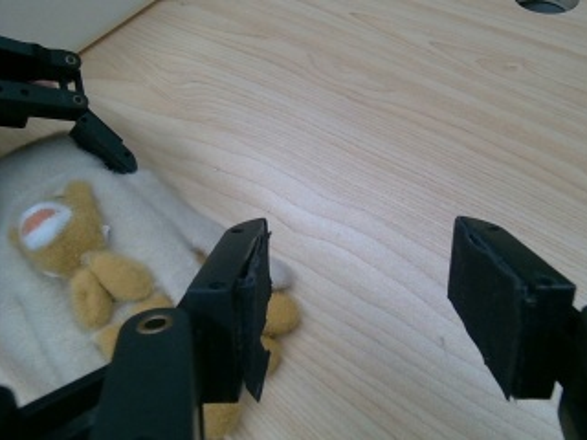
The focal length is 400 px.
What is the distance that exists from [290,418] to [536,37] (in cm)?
31.0

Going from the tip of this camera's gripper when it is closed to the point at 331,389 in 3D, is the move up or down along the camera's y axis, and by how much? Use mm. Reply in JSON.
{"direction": "down", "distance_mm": 69}

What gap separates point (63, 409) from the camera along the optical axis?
2.52 inches

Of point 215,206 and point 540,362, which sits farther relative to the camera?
point 215,206

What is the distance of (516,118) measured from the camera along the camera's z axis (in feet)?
0.805

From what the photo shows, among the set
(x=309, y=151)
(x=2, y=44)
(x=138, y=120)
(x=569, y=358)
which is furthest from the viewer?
(x=138, y=120)

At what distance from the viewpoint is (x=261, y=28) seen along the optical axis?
1.102 ft

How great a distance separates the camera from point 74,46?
343 millimetres

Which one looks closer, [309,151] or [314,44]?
[309,151]

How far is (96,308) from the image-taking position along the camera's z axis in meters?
0.175

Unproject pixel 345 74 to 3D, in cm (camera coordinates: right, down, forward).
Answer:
(3.9, -10.7, 29.0)

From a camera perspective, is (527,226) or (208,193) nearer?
(527,226)

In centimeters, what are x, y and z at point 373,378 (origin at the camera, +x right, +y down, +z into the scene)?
(3.6, 7.1, 17.7)

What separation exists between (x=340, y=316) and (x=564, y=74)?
0.757 feet

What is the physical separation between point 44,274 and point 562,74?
12.95 inches

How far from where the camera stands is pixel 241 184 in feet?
0.814

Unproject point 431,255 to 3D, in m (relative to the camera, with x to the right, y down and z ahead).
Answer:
(0.073, 0.019, 0.204)

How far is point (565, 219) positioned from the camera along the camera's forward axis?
20.3cm

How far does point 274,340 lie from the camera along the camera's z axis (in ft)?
0.634

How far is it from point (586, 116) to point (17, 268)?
32.4cm

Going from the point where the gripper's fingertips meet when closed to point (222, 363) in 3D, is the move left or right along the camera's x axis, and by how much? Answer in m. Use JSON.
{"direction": "left", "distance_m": 0.031}

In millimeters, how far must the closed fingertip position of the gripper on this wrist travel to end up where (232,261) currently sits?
42

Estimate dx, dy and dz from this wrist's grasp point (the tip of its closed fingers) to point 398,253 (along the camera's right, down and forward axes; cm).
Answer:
(3.8, 1.1, 9.6)

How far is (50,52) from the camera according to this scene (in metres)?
0.221

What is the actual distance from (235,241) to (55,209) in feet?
0.434

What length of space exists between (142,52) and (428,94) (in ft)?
0.771

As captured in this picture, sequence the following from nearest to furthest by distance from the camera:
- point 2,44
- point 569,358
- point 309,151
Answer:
point 569,358 → point 2,44 → point 309,151
